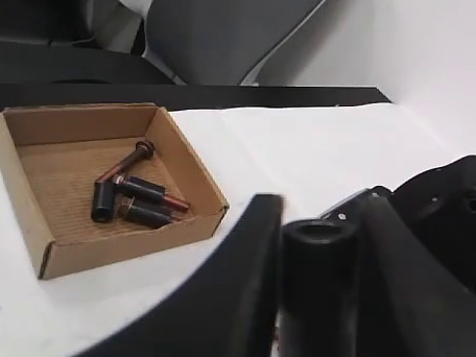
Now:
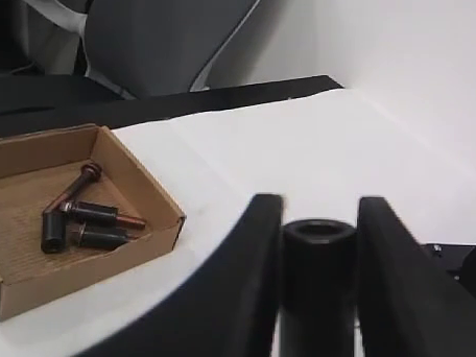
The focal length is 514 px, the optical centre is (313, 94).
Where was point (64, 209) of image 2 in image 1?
[115, 181]
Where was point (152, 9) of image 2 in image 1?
[215, 1]
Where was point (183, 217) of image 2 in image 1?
[226, 207]
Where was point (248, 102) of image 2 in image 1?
[297, 104]
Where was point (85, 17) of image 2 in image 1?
[150, 0]
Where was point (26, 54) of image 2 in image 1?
[88, 28]
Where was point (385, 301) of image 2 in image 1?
on the gripper
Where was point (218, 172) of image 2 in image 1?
[262, 168]
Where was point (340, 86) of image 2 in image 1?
[388, 100]
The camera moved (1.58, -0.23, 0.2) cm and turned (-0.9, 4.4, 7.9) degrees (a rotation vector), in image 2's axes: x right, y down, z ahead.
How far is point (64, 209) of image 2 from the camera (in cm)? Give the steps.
Match in image 1: (115, 181)
Lens distortion: small
Without the rotation = (115, 181) rotated by (0.9, -4.4, -7.9) degrees = (83, 205)
Parallax in x = 83 - 64 = 19 px
Pixels from centre = 83 - 313 = -230 px
Depth = (focal length * move right - pixels from centre * move ahead) / parallax = (514 * 1.58 - (-230) * 0.2) / 19 = (812.12 - (-46)) / 19 = 858.12 / 19 = 45.2 cm
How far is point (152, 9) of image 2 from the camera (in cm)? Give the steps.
Match in image 1: (215, 1)
Lens distortion: small
Without the rotation = (215, 1) rotated by (0.9, -4.4, -7.9) degrees = (160, 8)
Parallax in x = 160 - 152 = 8 px, too small to triangulate
Depth ≈ 111.0 cm
